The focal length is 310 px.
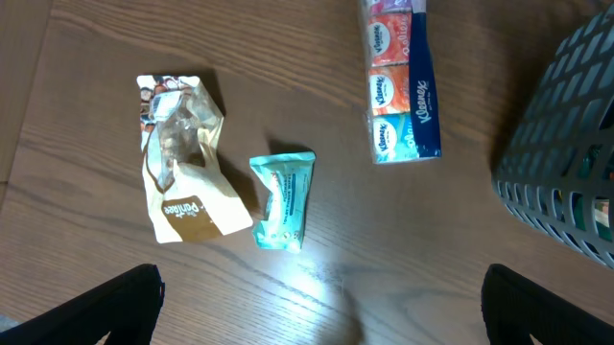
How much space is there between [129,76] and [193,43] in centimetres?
10.4

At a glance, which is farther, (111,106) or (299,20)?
(111,106)

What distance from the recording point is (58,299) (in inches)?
18.28

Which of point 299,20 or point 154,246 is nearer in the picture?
point 299,20

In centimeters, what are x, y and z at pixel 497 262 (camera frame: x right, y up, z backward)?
(23.7, -11.3, -38.9)

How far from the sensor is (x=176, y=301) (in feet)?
1.448

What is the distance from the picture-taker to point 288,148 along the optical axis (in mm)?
415

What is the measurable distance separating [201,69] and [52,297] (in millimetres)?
411

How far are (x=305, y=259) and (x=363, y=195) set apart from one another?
0.375 feet

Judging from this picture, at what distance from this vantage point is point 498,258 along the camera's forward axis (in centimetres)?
38.9

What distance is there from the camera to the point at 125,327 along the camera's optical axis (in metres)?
0.083

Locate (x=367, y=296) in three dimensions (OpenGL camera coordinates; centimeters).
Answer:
(7.8, -16.3, -40.9)

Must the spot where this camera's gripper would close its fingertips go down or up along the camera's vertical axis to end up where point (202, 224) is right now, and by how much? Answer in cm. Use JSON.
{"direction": "down", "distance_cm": 3.2}

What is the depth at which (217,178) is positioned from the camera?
387 millimetres

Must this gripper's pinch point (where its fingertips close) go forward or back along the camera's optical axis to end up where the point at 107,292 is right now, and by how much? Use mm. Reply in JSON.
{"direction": "back", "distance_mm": 22}

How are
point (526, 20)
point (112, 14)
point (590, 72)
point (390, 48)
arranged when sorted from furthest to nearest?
point (112, 14), point (526, 20), point (390, 48), point (590, 72)

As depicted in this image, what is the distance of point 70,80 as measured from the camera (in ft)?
1.470

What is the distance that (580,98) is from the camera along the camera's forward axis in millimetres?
239

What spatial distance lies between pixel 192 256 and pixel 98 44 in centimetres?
33.1

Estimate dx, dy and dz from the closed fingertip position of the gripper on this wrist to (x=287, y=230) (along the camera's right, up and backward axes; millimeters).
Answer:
(-25, -36, -282)

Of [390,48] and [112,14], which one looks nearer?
[390,48]

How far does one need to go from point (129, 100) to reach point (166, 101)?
7.7 cm

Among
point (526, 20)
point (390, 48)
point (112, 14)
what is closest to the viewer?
point (390, 48)

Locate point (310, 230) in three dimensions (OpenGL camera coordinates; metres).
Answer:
(0.002, -0.077, -0.415)

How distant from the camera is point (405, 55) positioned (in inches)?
13.17

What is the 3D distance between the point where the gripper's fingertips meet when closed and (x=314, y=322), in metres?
0.365

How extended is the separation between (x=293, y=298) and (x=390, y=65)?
12.56 inches
